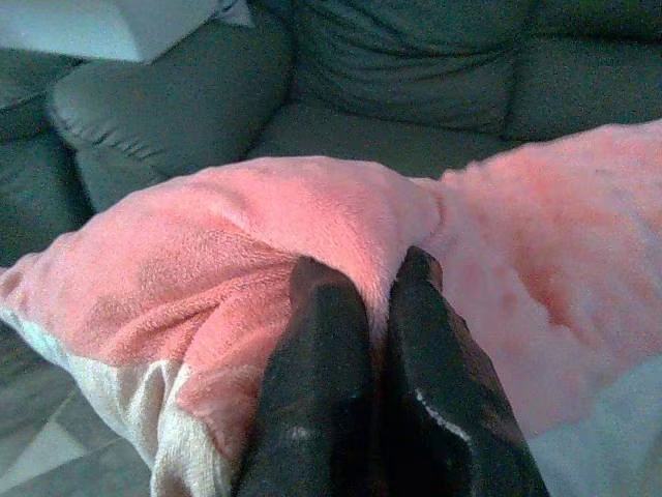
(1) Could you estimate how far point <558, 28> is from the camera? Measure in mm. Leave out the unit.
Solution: 856
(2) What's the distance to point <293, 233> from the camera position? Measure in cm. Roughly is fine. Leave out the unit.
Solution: 10
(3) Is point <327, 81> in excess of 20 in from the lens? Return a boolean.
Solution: True
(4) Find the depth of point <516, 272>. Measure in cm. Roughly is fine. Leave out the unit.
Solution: 14
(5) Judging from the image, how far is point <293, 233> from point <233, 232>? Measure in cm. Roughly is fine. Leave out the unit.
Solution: 2
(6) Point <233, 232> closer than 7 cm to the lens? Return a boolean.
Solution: False
